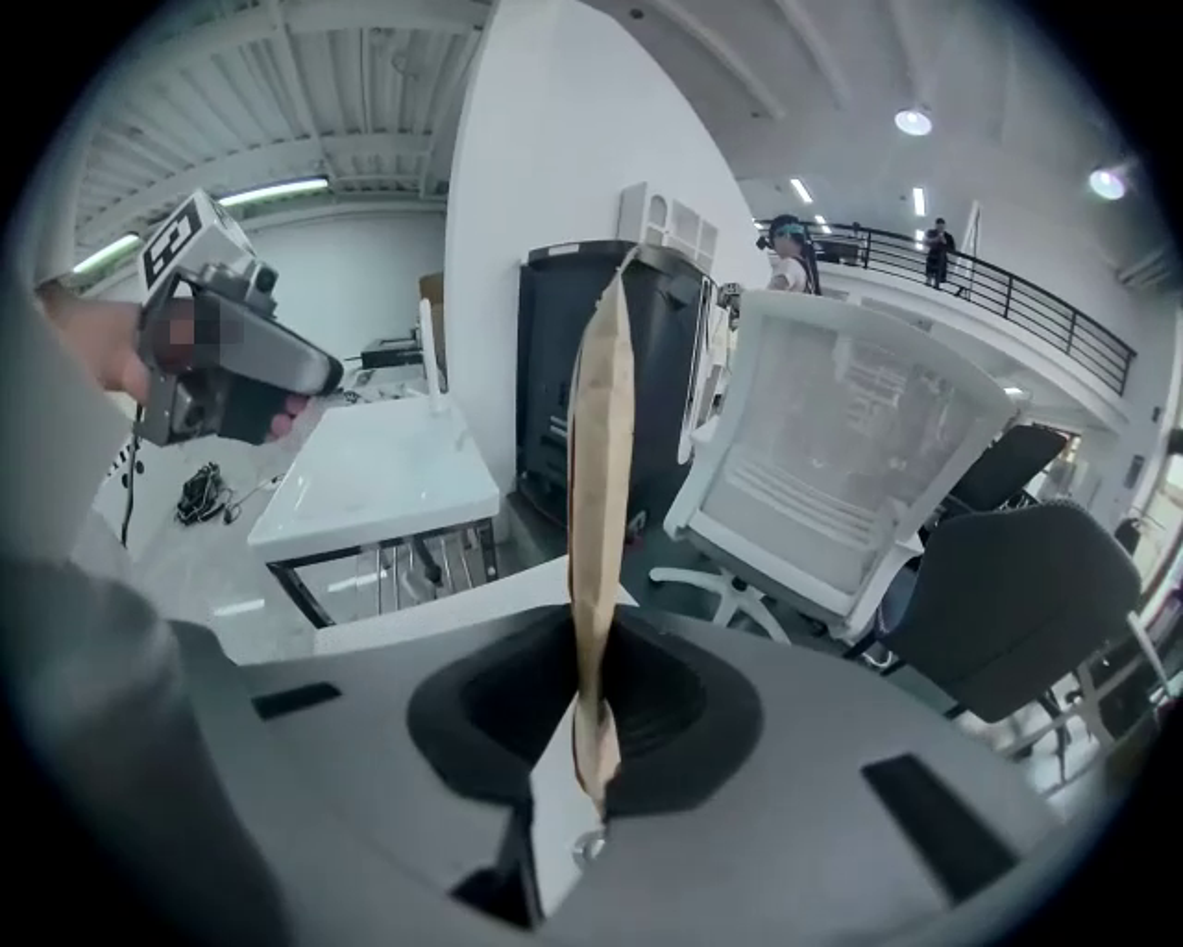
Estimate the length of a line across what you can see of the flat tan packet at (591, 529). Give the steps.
True span ≈ 1.7 cm
Opposite edges: (568, 529), (624, 531)
Apparent span = √((624 − 568)² + (531 − 529)²) = 56 px
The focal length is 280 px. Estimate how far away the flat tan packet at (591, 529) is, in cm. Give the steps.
Depth = focal length × true span / apparent span = 280 × 1.7 / 56 = 8.5 cm
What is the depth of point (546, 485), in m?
1.14
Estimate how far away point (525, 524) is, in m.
1.11
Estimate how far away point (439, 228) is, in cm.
215.5
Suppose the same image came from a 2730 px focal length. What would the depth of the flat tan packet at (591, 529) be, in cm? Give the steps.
Depth = focal length × true span / apparent span = 2730 × 1.7 / 56 = 82.9 cm
